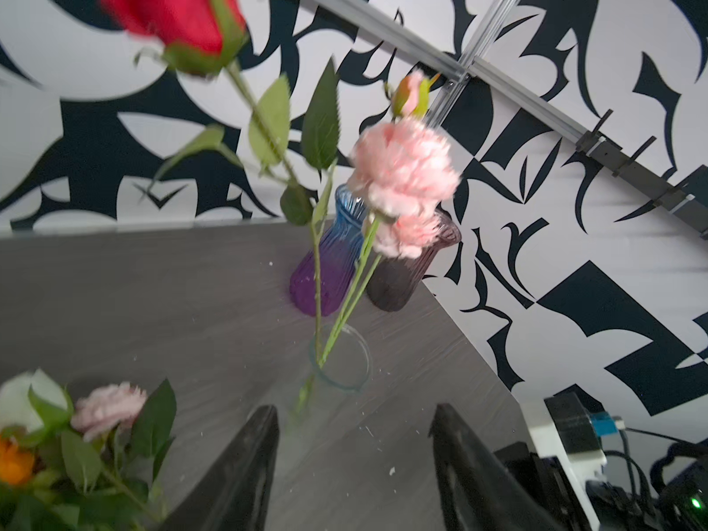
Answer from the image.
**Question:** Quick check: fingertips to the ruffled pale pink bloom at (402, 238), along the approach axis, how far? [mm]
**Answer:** 181 mm

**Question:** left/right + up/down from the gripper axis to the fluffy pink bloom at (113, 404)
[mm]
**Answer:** 232 mm left; 165 mm down

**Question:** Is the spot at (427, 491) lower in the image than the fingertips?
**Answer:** yes

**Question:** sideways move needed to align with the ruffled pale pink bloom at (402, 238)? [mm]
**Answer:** 47 mm right

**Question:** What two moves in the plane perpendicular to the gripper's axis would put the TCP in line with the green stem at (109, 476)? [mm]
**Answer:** 211 mm left; 192 mm down

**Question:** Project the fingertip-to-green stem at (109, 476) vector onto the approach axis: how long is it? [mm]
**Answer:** 92 mm

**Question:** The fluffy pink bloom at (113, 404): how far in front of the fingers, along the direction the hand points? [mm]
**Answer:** 138 mm

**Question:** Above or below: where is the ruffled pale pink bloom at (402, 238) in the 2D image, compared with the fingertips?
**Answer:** above

